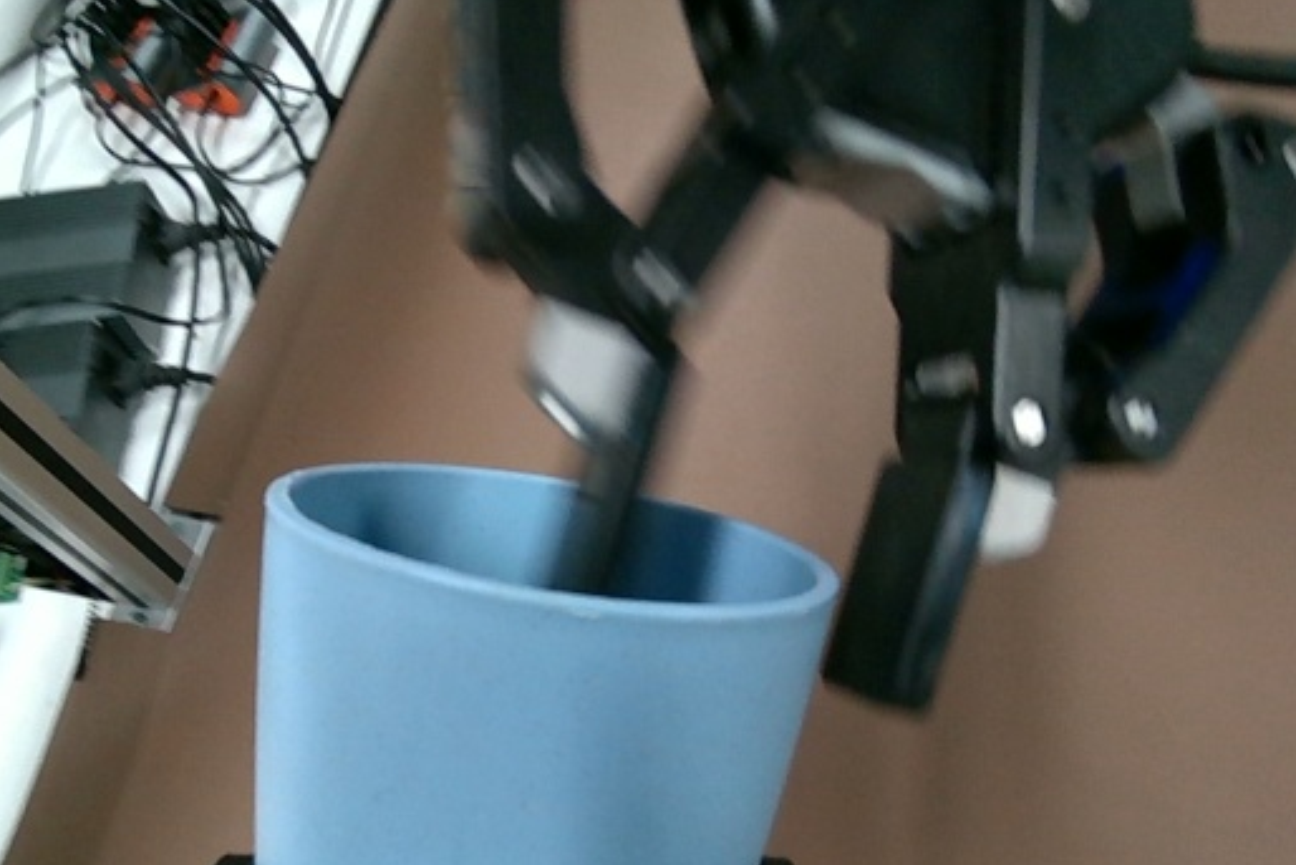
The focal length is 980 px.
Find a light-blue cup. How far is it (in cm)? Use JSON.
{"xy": [523, 777], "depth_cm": 10.4}
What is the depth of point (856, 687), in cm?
15.6
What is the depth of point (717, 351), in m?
0.567
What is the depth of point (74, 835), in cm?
50.9
